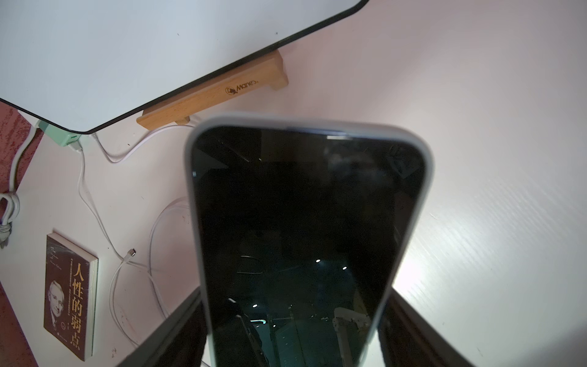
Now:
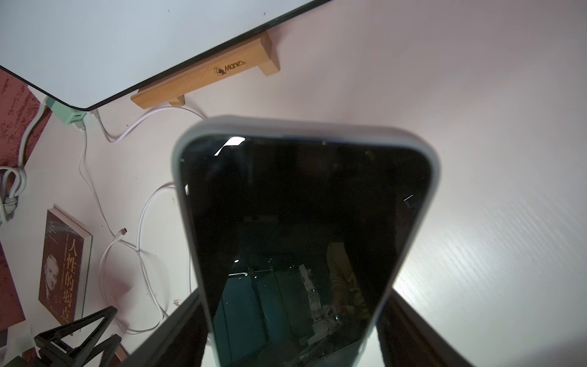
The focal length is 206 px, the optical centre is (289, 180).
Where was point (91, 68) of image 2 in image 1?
[93, 93]
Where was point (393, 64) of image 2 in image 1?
[403, 75]
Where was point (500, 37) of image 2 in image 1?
[508, 47]
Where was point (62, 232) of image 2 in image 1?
[65, 257]
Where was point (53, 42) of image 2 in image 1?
[53, 70]
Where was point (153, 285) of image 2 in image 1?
[168, 304]
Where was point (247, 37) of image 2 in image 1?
[258, 56]
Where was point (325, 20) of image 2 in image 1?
[333, 34]
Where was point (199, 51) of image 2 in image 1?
[208, 71]
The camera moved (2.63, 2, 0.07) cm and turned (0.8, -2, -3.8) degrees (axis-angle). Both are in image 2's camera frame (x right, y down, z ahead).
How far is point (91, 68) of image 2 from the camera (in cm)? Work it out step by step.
Same point in image 1: (93, 93)
Lens distortion: small, but non-square pixels can throw off triangulation
Depth by eye ~ 24.8 cm
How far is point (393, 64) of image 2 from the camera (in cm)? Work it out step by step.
Same point in image 1: (403, 75)
Lens distortion: small, but non-square pixels can throw off triangulation
Depth by eye ~ 20.7 cm
